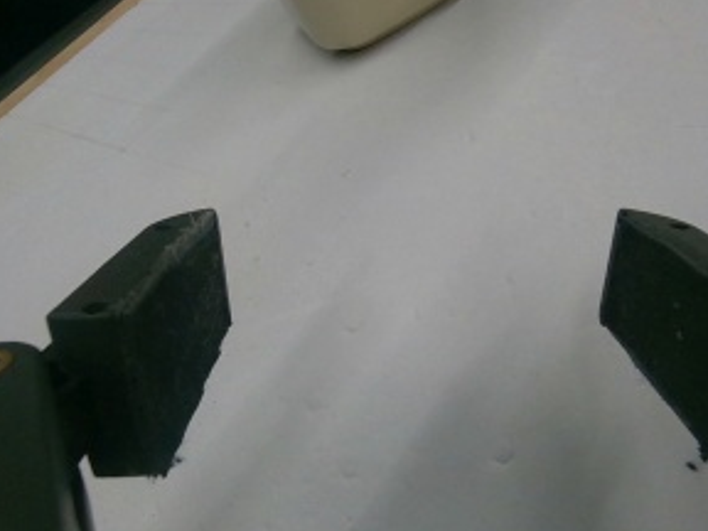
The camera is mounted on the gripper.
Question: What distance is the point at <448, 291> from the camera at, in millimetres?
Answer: about 145 mm

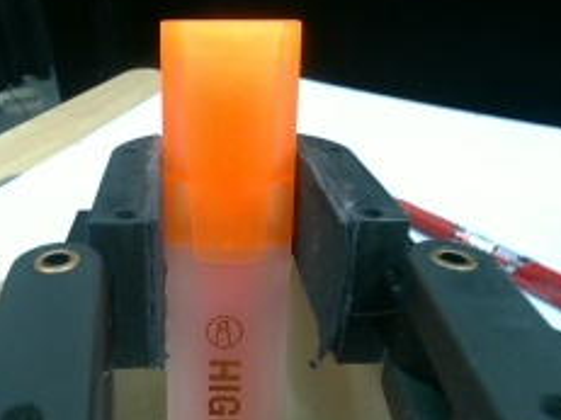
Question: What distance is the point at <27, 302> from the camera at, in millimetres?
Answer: about 59 mm

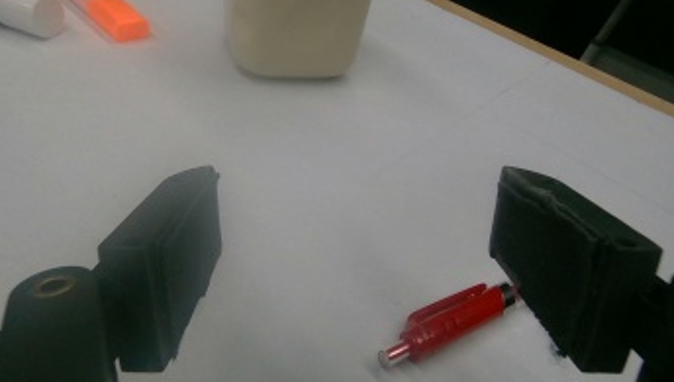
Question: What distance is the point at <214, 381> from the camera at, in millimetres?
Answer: about 132 mm

